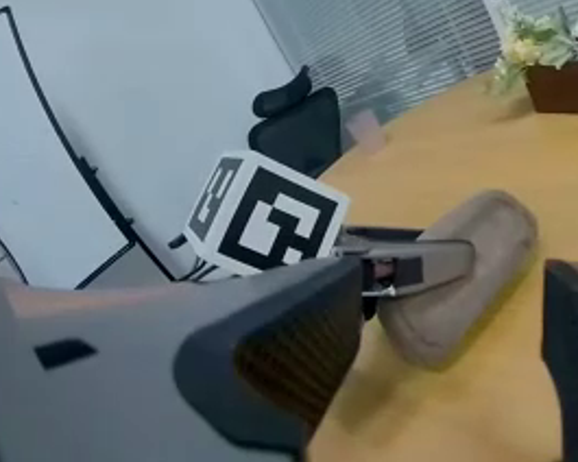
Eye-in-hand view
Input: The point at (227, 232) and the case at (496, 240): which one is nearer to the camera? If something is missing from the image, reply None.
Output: point at (227, 232)
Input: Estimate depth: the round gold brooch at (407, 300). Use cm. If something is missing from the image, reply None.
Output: None
